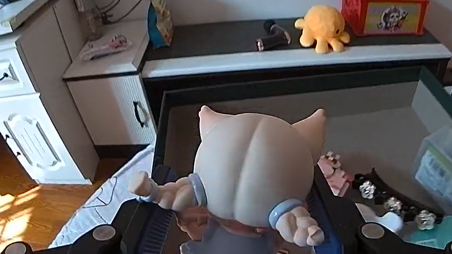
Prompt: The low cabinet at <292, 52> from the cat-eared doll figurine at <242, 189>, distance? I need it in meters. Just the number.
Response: 1.007

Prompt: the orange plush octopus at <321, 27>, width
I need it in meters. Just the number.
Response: 0.174

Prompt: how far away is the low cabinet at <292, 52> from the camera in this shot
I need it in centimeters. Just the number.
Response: 105.9

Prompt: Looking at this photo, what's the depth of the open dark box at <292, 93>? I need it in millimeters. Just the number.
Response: 305

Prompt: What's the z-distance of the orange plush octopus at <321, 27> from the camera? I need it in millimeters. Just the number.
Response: 1045

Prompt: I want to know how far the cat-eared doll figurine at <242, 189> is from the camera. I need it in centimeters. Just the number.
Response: 8.5

